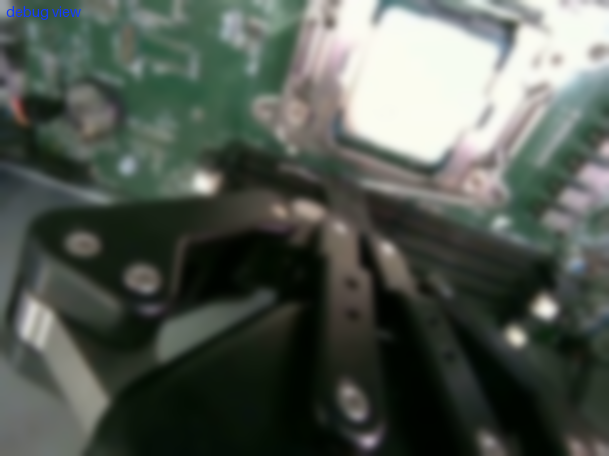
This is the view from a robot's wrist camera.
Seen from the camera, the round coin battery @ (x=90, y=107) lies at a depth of 16.0cm.
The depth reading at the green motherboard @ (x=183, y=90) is 15.6cm.
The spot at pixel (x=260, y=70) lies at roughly 14.6cm from the camera.
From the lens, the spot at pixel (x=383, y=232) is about 17.4cm away.
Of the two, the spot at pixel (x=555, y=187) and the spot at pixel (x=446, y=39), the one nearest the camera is the spot at pixel (x=446, y=39).
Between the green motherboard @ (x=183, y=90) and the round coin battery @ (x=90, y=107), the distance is 3.9cm.
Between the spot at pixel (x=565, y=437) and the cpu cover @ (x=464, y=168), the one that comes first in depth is the spot at pixel (x=565, y=437).
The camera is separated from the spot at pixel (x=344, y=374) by 6.9cm.
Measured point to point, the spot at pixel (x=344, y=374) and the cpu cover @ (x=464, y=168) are 10.3cm apart.
